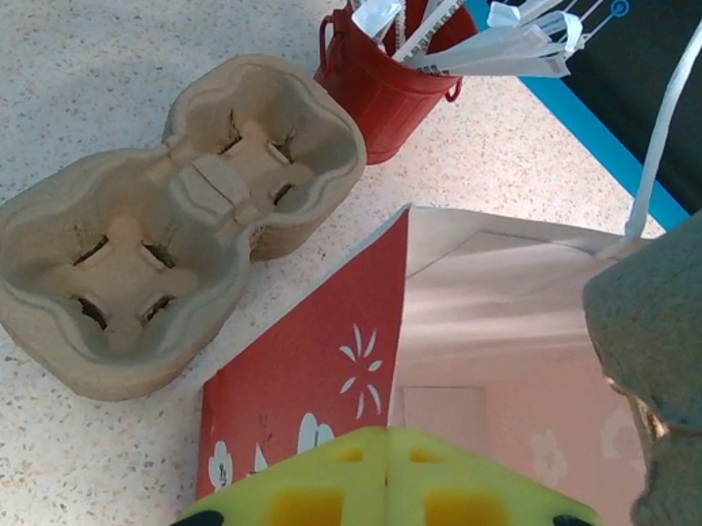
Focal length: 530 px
Operator: The spot at (461, 389) — depth (cm)? Just the number.
Robot: 35.9
Operator: How far into the scene is the spot at (79, 351), counting from the camera (cm)? Just the number.
Robot: 22.7
Operator: Range to the spot at (373, 98) (cm)? Just the number.
Robot: 35.9
Operator: how far away is the spot at (294, 362) from the camera in this shot
(Unit: cm) Just the number.
Robot: 16.4
Operator: I want to know how far the spot at (278, 471) is from the camera. (Unit: cm) Just the number.
Robot: 7.4
Operator: Between the spot at (498, 393) and the spot at (565, 179), how far is it (cm)? Just the number.
Robot: 27.0
